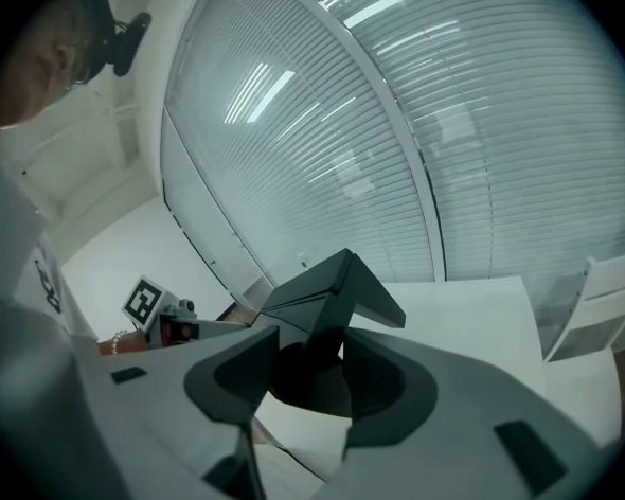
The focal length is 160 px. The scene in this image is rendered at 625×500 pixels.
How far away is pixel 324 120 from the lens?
394mm

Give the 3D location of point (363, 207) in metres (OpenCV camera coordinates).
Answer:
(0.166, -0.140, 0.496)

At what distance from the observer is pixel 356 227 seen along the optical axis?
21.85 inches

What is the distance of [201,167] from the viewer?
2.881ft

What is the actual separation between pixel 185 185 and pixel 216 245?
25.33 inches

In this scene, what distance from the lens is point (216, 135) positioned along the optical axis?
0.641 meters

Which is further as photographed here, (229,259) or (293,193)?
(229,259)

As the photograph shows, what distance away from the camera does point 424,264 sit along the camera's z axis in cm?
47.9

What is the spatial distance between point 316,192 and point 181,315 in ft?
1.721

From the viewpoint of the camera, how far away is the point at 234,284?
2.037 metres

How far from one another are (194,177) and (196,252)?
2.015m

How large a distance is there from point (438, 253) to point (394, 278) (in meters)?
0.214

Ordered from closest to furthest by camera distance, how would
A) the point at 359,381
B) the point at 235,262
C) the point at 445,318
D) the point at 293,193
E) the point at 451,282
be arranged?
the point at 359,381 < the point at 445,318 < the point at 451,282 < the point at 293,193 < the point at 235,262

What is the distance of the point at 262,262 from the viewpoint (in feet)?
3.663

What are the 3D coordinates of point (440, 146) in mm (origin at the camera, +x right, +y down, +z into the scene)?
(300, -246, 278)

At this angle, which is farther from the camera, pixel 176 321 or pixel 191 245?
pixel 191 245

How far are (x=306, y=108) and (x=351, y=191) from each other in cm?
29.5

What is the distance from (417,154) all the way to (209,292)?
10.684ft

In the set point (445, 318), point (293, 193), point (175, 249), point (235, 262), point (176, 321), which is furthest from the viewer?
point (175, 249)

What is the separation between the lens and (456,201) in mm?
323

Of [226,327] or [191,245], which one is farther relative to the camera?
[191,245]

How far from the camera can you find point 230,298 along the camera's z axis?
281.1cm

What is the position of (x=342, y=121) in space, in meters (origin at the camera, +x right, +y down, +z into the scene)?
(0.082, -0.359, 0.372)
